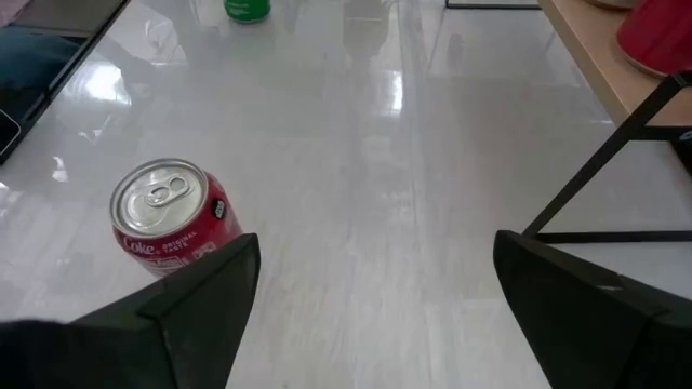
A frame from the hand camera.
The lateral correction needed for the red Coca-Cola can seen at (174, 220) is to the left.
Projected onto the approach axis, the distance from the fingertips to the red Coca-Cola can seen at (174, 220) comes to 0.079 m.
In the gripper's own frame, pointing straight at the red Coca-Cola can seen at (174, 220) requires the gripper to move down.
